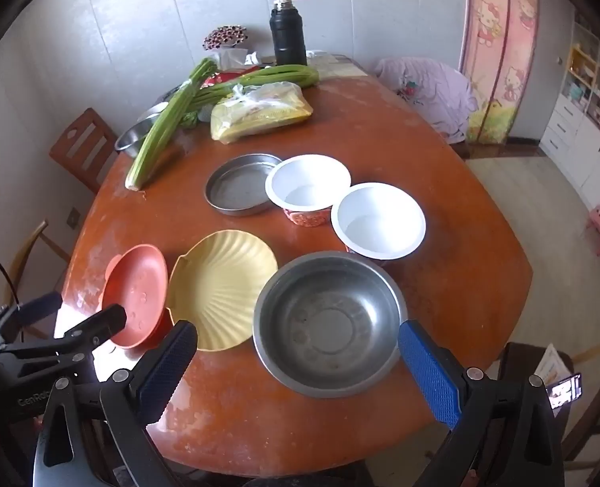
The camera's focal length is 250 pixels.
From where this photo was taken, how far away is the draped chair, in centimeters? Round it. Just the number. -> 100
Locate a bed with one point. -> not in view
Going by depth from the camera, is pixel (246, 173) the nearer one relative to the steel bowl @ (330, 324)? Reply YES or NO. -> NO
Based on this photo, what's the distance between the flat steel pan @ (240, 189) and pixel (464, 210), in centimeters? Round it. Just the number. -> 37
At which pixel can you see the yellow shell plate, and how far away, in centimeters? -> (220, 290), 29cm
